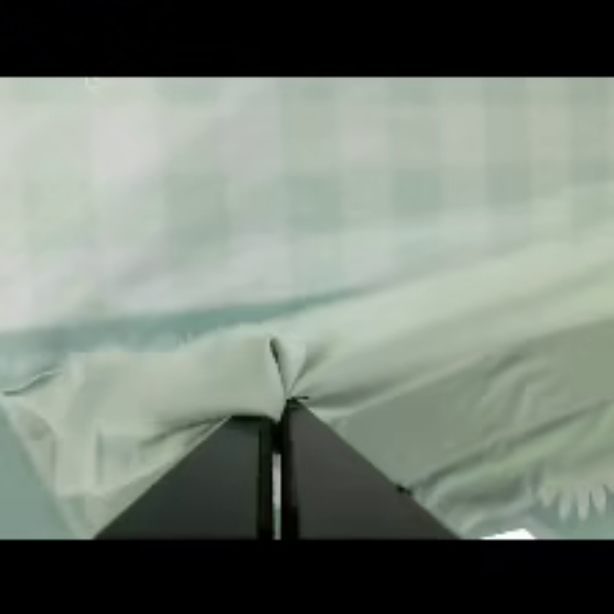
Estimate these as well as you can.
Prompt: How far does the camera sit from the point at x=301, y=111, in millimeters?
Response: Around 419 mm

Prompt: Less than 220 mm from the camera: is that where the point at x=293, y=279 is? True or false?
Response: False

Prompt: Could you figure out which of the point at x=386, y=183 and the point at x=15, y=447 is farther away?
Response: The point at x=386, y=183

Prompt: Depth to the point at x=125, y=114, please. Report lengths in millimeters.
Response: Around 376 mm

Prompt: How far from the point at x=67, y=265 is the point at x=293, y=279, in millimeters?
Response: Around 136 mm

